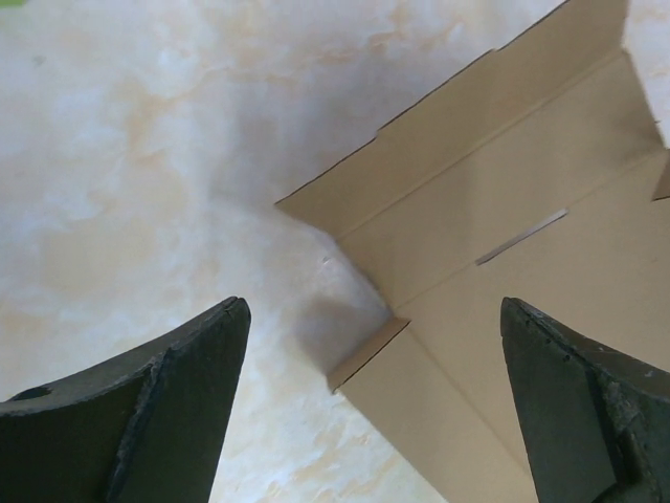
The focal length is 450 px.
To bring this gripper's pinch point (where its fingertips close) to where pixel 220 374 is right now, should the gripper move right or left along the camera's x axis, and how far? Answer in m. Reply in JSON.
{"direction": "left", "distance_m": 0.044}

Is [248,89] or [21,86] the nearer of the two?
[21,86]

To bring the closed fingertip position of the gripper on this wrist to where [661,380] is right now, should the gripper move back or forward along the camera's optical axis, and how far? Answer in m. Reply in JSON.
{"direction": "back", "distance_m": 0.071}

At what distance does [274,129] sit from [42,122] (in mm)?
110

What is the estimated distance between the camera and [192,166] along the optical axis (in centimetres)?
24.5

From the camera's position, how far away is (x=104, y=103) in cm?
22.8

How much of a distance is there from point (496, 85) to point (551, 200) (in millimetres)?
76

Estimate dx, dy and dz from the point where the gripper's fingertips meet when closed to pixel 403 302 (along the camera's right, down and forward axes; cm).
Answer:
(3.2, 1.4, 14.2)

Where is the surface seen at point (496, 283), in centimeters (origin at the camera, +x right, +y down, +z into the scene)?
(10.0, 2.0, 27.2)

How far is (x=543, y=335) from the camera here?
4.26 inches

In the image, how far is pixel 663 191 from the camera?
0.226 metres

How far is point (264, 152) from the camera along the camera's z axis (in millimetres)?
261

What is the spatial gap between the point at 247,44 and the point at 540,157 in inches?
6.80

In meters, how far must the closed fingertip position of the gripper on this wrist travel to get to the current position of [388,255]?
0.128

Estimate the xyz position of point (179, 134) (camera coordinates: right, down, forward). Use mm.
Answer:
(-80, -61, 242)

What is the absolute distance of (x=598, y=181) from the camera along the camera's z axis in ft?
0.782

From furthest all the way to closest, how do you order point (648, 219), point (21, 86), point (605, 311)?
point (605, 311), point (648, 219), point (21, 86)

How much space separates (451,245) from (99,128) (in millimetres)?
195

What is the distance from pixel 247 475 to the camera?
265mm

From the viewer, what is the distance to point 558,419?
9.9cm

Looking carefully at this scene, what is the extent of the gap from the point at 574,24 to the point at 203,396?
21.1 centimetres

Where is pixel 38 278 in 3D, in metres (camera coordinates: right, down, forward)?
(-0.137, 0.012, 0.221)

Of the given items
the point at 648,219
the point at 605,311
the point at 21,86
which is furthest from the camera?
the point at 605,311

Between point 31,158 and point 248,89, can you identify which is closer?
point 31,158

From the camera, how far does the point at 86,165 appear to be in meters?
0.226

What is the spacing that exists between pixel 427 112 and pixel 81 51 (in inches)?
6.59
